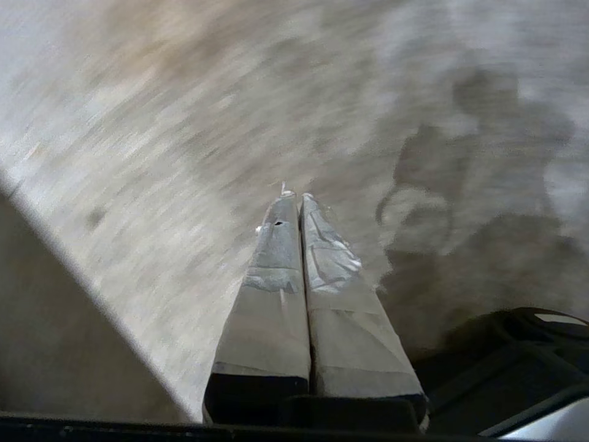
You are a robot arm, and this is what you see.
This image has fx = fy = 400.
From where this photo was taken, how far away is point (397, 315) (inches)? About 21 in
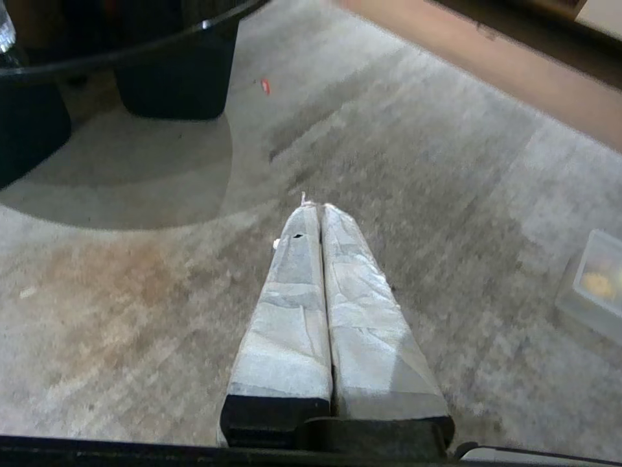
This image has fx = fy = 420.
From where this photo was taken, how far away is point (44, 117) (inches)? About 32 in
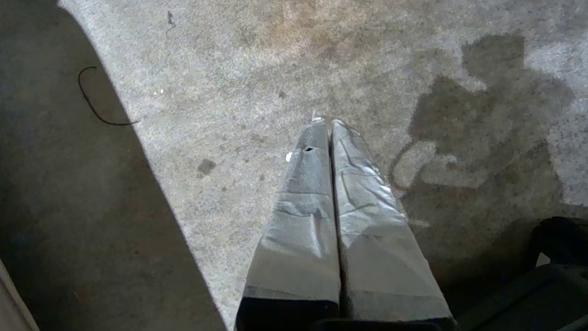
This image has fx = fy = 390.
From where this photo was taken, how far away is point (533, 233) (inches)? About 20 in
